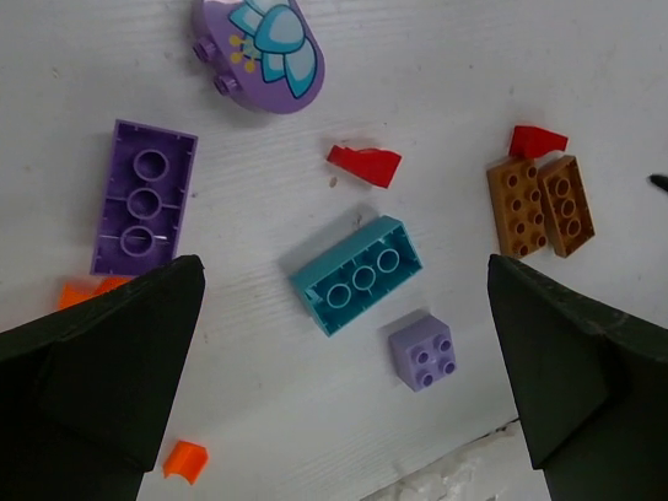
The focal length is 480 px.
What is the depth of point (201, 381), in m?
0.244
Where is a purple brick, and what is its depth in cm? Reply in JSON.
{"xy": [424, 356], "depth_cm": 28.0}
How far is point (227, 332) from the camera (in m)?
0.245
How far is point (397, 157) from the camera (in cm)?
25.2
